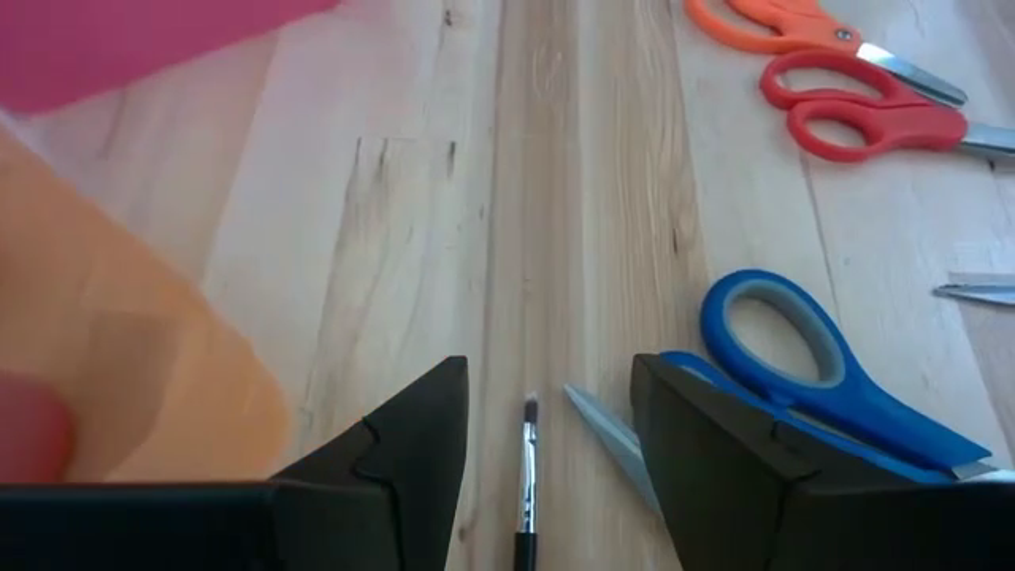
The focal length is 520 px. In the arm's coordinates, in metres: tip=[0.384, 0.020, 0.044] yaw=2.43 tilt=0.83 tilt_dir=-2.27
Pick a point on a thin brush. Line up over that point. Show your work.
Thin brush: at (527, 492)
Where the gripper would land: (546, 433)
Gap right in the image ≈ -0.006 m
Gap up in the image ≈ -0.017 m
Image right, in the arm's axes = (cos(yaw), sin(yaw)) = (cos(2.43), sin(2.43)) = (-0.757, 0.653)
Image up, in the arm's axes = (-sin(yaw), cos(yaw)) = (-0.653, -0.757)
Move = gap right × image right + gap up × image up = -0.006 × (-0.757, 0.653) + (-0.017) × (-0.653, -0.757) = (0.016, 0.009) m
New position = tip + move = (0.384, 0.020) + (0.016, 0.009) = (0.400, 0.029) m
Distance to move = √(0.016² + 0.009²) = 0.018 m
Lined up before the move (within 0.02 m)? 0.018 < 0.02, so yes
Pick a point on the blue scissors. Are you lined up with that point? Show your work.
Blue scissors: at (793, 373)
Where the gripper would land: (546, 433)
Gap right in the image ≈ 0.081 m
Gap up in the image ≈ 0.018 m
Image right, in the arm's axes = (cos(yaw), sin(yaw)) = (cos(2.43), sin(2.43)) = (-0.757, 0.653)
Image up, in the arm's axes = (-sin(yaw), cos(yaw)) = (-0.653, -0.757)
Move = gap right × image right + gap up × image up = 0.081 × (-0.757, 0.653) + 0.018 × (-0.653, -0.757) = (-0.073, 0.039) m
New position = tip + move = (0.384, 0.020) + (-0.073, 0.039) = (0.311, 0.059) m
Distance to move = √((-0.073)² + 0.039²) = 0.083 m
Lined up (within 0.02 m)? 0.083 ≥ 0.02, so no
